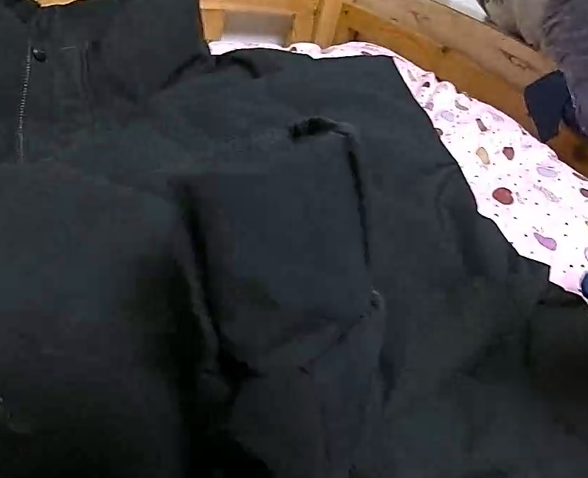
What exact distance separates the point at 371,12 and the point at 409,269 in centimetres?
77.3

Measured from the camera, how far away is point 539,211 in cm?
31.1

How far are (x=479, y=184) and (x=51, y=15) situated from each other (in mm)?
361

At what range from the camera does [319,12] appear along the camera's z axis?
86.2 centimetres

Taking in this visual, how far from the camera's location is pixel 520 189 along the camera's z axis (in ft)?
1.090

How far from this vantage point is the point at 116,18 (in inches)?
11.19

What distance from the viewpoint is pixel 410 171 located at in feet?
0.872

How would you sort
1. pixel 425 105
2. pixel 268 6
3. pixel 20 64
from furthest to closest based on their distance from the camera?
pixel 268 6, pixel 425 105, pixel 20 64

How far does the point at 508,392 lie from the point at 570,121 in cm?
37.9

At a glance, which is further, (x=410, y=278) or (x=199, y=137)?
(x=199, y=137)

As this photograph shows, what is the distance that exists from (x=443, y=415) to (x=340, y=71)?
0.837 feet

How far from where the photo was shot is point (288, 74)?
30.4 centimetres

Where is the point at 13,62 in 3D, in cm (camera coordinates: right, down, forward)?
(-18.5, -13.1, 23.7)

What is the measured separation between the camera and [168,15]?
29.5 cm

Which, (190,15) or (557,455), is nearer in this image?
(557,455)

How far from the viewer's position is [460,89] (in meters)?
0.640

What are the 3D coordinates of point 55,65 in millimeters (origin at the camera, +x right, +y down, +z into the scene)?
(-162, -129, 257)

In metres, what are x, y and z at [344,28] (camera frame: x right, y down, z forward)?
(0.108, -0.467, 0.878)

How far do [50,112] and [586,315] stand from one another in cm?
35.6

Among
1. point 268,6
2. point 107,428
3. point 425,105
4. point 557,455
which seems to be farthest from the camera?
point 268,6

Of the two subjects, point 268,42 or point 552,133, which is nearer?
point 552,133

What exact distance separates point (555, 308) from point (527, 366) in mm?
54

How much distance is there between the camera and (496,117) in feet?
1.401
